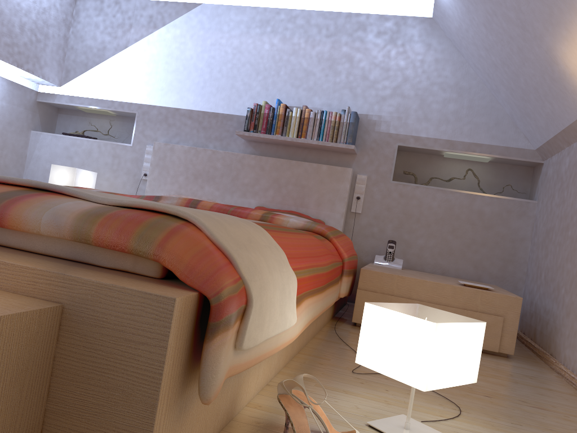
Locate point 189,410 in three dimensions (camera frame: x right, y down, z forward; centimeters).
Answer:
(-19, 37, 97)

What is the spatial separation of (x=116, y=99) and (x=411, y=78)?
2.48 meters

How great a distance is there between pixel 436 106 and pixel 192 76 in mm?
1986

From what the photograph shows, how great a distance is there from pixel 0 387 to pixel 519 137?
141 inches

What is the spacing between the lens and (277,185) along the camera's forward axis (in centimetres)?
384

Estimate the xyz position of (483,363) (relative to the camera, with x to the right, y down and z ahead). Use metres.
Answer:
(0.94, 0.71, 2.41)

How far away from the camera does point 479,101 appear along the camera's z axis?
363 cm

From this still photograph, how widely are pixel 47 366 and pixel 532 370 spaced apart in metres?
2.31

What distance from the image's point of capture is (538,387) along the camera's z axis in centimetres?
212

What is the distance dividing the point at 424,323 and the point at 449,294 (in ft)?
5.21

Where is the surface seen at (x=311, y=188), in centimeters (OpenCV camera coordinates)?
(17, -21, 377)

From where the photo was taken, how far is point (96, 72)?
14.4ft

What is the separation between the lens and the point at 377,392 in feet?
5.53

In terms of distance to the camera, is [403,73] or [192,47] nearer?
[403,73]

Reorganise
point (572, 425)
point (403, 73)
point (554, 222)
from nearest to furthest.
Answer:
point (572, 425)
point (554, 222)
point (403, 73)

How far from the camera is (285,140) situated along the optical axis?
12.2 feet

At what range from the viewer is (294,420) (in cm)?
118

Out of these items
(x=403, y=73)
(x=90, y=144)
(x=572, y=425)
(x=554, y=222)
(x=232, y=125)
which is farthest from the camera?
(x=90, y=144)

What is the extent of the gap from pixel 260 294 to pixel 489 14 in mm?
2483

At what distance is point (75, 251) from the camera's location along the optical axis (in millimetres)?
1027

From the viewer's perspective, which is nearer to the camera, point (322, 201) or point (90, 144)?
point (322, 201)

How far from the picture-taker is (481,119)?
11.9 ft
